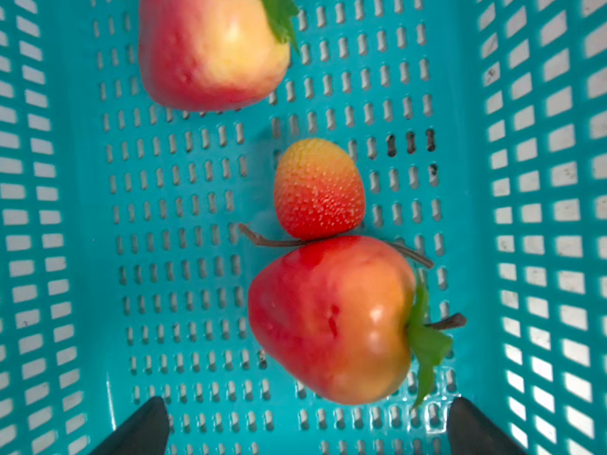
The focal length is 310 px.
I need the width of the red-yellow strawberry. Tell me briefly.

Just about 3.5 cm.

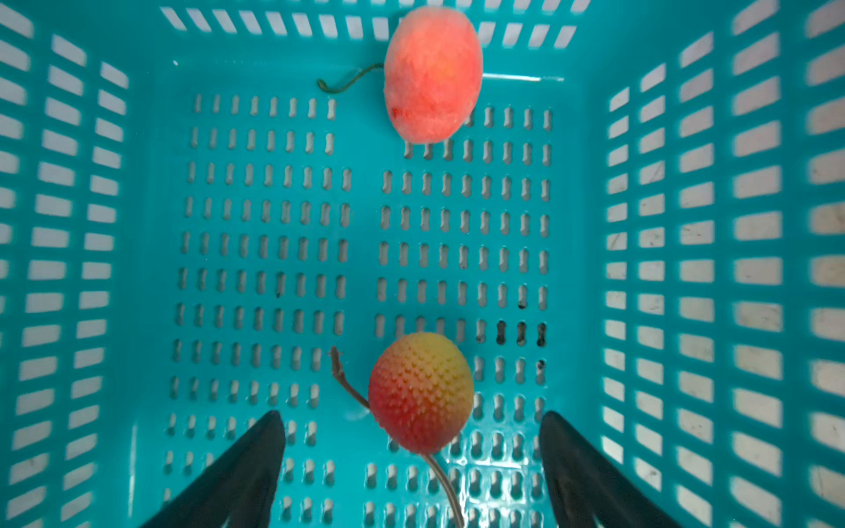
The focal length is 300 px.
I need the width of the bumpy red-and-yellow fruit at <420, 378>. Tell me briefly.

Just about 3.6 cm.

